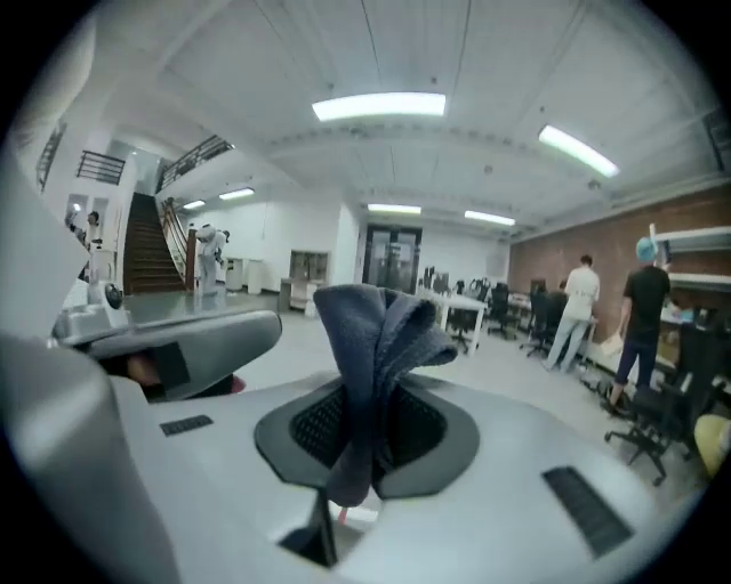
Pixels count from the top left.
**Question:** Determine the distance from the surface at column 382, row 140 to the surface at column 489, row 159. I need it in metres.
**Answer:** The straight-line distance between the surface at column 382, row 140 and the surface at column 489, row 159 is 1.63 metres.

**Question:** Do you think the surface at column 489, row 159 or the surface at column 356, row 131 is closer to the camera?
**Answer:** Of the surface at column 489, row 159 and the surface at column 356, row 131, the one in front from the camera's view is the surface at column 356, row 131.

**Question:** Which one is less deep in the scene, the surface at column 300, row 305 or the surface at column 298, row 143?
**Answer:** The surface at column 300, row 305 and the surface at column 298, row 143 differ in depth, and the closer of them is the surface at column 298, row 143.

